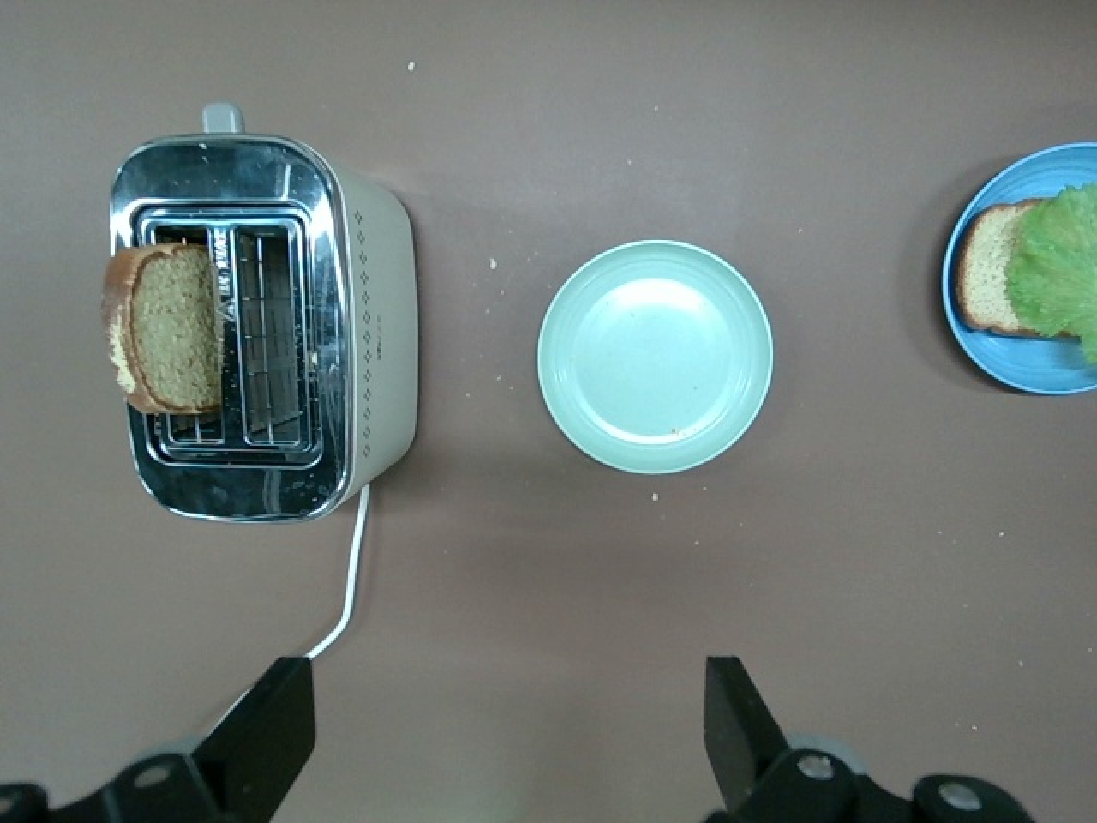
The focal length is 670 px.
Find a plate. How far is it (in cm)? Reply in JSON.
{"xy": [657, 342], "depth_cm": 57.9}
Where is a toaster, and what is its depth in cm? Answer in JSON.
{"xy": [311, 247], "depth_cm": 41.0}
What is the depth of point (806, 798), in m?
0.096
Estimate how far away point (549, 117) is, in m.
0.561
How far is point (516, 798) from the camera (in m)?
0.668
